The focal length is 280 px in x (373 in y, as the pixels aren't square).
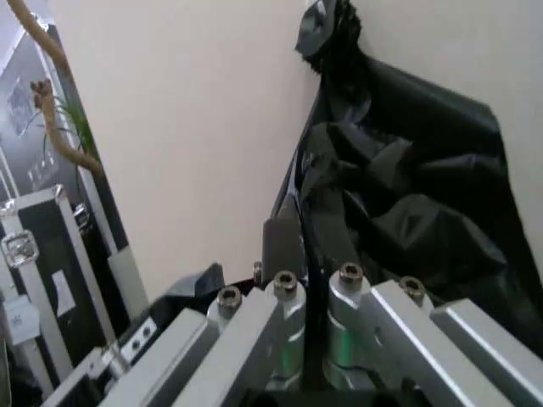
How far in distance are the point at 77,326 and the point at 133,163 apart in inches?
25.74

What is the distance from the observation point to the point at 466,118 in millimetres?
271

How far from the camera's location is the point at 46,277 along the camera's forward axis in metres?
0.949

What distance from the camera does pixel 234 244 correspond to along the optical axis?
0.533 meters

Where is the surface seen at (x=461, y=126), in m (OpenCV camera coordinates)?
(0.193, -0.059, 0.274)

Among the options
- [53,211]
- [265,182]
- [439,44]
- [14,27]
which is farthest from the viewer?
[14,27]

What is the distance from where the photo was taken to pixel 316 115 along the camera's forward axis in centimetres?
36.6

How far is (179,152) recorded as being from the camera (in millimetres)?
554

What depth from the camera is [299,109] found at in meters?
0.416

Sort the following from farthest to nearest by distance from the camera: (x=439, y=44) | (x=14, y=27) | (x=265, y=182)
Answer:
(x=14, y=27), (x=265, y=182), (x=439, y=44)

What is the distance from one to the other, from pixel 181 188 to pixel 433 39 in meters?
0.465

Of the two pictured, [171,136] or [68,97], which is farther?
[68,97]

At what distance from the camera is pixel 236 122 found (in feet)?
1.559

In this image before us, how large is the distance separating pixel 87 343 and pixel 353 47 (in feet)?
3.740

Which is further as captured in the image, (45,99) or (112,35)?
(45,99)

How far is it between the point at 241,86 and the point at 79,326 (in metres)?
0.959

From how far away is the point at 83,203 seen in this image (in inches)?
54.43

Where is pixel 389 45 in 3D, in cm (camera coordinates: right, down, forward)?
(15.2, -15.1, 34.4)

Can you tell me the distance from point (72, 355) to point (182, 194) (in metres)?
0.757

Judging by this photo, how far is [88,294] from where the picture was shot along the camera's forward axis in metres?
1.031

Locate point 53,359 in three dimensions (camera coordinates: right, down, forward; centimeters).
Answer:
(-72.1, 38.8, 91.2)

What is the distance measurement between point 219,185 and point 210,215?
2.19 inches

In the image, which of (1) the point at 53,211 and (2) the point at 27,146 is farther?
(2) the point at 27,146
